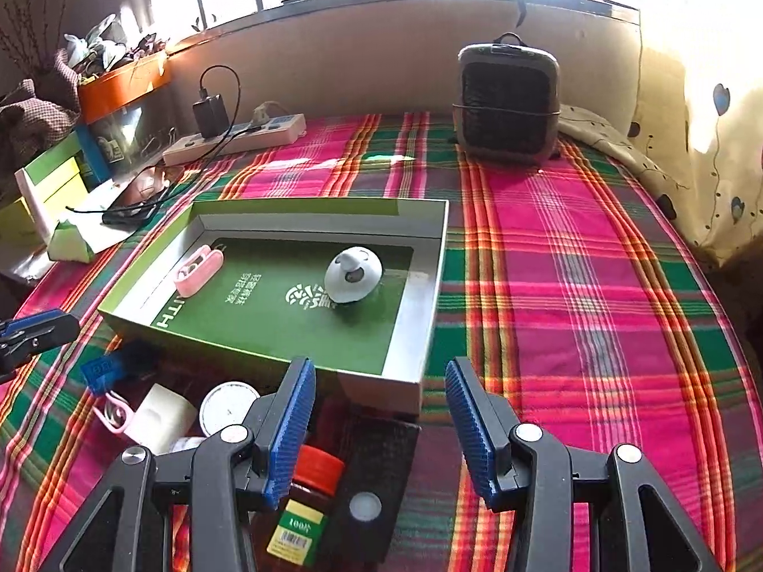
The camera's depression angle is 44 deg.
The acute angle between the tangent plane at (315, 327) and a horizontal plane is 1 deg.
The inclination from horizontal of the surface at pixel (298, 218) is 84 deg.
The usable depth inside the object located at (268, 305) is 3 centimeters.
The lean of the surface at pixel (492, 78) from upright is 5 deg.
